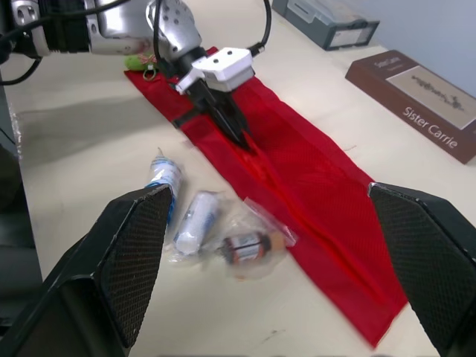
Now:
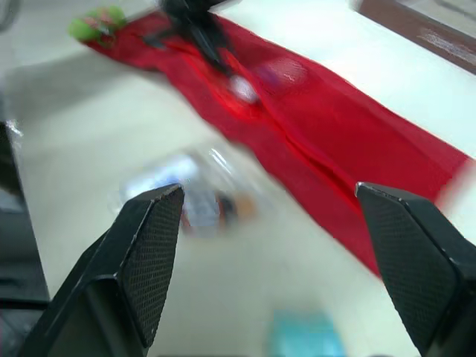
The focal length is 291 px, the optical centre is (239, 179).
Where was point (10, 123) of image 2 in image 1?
[22, 173]
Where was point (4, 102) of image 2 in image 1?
[17, 150]
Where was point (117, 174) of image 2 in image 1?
hidden
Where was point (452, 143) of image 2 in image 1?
hidden
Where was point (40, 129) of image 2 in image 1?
[52, 181]
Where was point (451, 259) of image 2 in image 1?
on the gripper
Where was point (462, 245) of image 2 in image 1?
on the gripper
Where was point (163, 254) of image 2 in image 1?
on the gripper
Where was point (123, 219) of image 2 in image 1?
on the gripper
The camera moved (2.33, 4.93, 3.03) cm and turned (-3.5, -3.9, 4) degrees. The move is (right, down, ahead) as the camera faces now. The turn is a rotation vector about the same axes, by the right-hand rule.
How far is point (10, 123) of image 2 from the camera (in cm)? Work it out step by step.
In image 1: (22, 173)
Lens distortion: small
Without the rotation = (22, 173) rotated by (3.5, 3.9, -4) degrees = (51, 170)
Shift in y = 170 - 123 = 47 px
Pixels from centre = 170 - 179 = -9 px
Depth = (focal length × move down - pixels from centre × move ahead) / shift = (291 × 4.93 - (-9) × 3.03) / 47 = (1434.63 - (-27.27)) / 47 = 1461.9 / 47 = 31.1 cm
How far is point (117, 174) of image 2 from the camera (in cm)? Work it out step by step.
In image 1: hidden, so can't triangulate
Depth ≈ 26.9 cm
